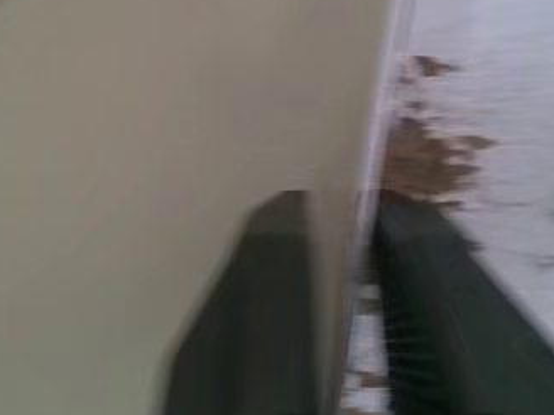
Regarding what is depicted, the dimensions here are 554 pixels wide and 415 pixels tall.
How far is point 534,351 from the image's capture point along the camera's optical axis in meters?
0.068

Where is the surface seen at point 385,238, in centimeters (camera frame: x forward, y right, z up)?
(8.2, 1.3, -0.4)

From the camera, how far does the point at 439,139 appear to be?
0.108 m

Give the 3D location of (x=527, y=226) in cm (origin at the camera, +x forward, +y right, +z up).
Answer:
(11.7, 4.4, -0.3)

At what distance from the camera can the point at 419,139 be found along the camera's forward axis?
0.106 meters

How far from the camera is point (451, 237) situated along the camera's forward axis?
81 mm

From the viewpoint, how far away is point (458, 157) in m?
0.112

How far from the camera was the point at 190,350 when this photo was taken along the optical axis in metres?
0.070

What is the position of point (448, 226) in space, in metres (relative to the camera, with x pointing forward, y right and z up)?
(0.083, 0.021, -0.002)

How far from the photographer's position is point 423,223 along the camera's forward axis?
8.2 centimetres

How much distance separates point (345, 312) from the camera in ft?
0.311

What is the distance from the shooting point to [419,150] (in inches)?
4.19
